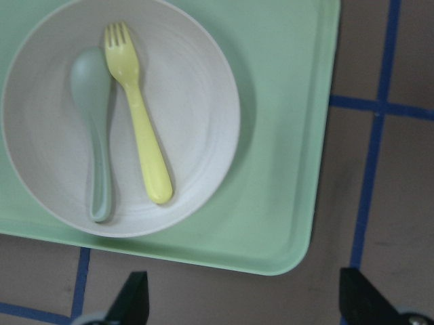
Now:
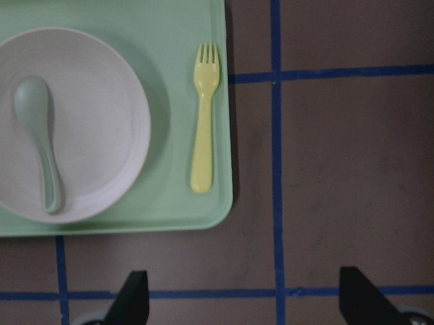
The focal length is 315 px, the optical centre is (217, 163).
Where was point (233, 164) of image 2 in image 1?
[313, 201]
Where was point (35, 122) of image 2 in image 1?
[90, 104]
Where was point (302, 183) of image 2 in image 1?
[389, 239]
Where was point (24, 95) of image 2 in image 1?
[84, 71]
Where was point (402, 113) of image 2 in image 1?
out of view
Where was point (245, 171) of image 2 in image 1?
[326, 213]
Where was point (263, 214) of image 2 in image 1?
[336, 267]
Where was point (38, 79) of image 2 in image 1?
[105, 55]
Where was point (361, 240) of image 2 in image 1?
out of view
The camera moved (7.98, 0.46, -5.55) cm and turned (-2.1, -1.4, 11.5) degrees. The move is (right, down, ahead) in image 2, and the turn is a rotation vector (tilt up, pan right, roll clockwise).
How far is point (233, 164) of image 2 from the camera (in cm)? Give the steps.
In image 1: (313, 201)
Lens distortion: small
Corrected for the turn = (313, 201) rotated by (2.1, 1.4, -11.5) degrees = (326, 169)
Parallax in x = 326 - 233 = 93 px
Pixels from centre = 326 - 217 = 109 px
Depth = (focal length * move right - pixels from centre * move ahead) / parallax = (315 * 7.98 - 109 * (-5.55)) / 93 = (2513.7 - (-604.95)) / 93 = 3118.65 / 93 = 33.5 cm
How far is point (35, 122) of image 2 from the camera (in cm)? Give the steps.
In image 1: (90, 104)
Lens distortion: small
Corrected for the turn = (90, 104) rotated by (2.1, 1.4, -11.5) degrees = (88, 118)
Parallax in x = 88 - 35 = 53 px
Pixels from centre = 88 - 217 = -129 px
Depth = (focal length * move right - pixels from centre * move ahead) / parallax = (315 * 7.98 - (-129) * (-5.55)) / 53 = (2513.7 - 715.95) / 53 = 1797.75 / 53 = 33.9 cm
